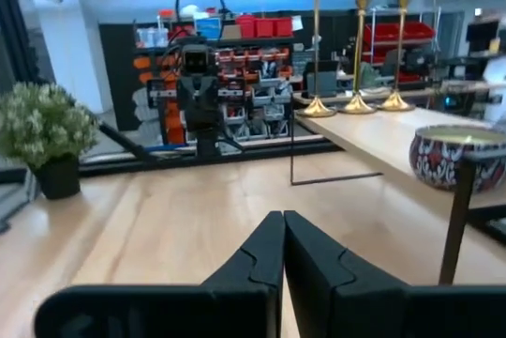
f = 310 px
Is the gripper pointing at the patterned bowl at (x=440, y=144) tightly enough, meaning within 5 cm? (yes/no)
no
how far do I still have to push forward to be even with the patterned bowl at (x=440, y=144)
9.7 cm
